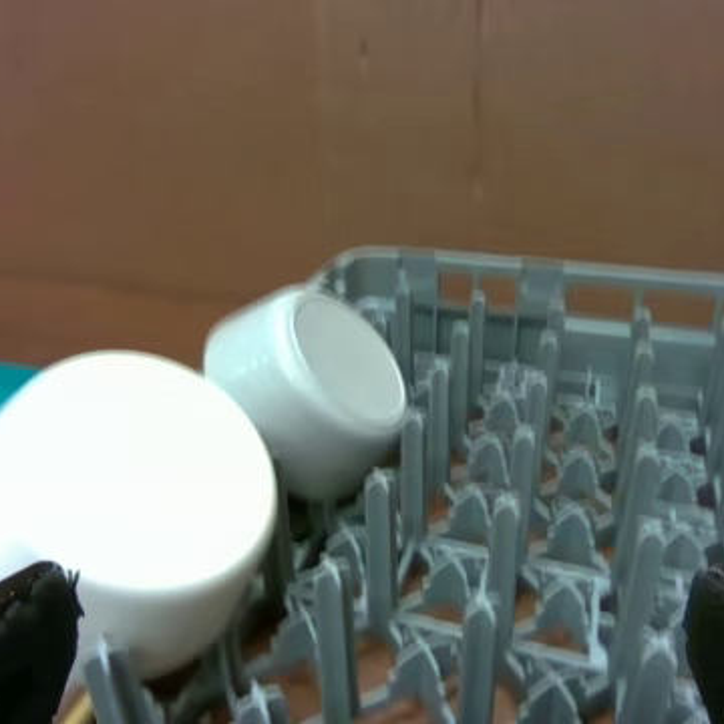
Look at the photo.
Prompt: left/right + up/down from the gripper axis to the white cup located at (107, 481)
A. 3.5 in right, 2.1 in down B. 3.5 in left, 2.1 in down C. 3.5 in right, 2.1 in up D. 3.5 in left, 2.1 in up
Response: B

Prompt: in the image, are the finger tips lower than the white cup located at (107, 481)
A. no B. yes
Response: B

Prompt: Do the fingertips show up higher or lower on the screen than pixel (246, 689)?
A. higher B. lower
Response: A

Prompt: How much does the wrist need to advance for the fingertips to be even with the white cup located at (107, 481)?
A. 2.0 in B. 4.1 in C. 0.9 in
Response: B

